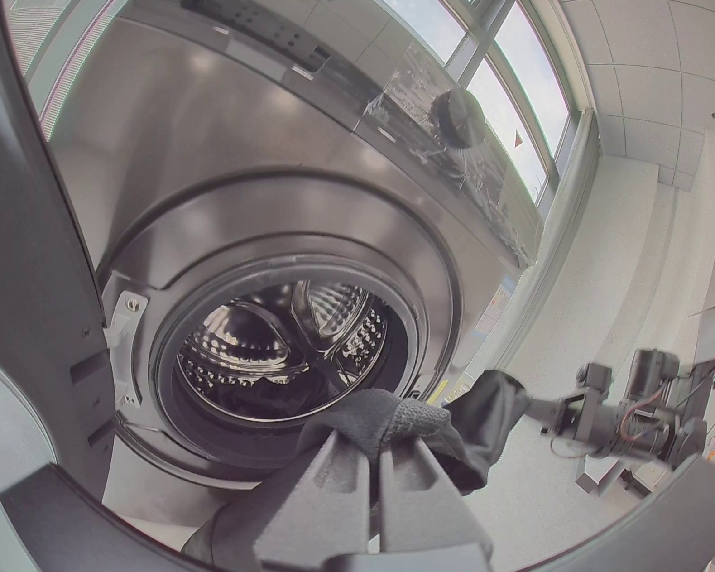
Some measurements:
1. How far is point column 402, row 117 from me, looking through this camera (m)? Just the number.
0.158
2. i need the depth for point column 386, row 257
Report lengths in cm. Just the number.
23.0
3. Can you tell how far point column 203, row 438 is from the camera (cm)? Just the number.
22.3
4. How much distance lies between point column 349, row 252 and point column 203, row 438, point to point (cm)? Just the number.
27.8
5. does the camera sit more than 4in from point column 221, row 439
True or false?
true
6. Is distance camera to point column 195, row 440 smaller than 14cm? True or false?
false
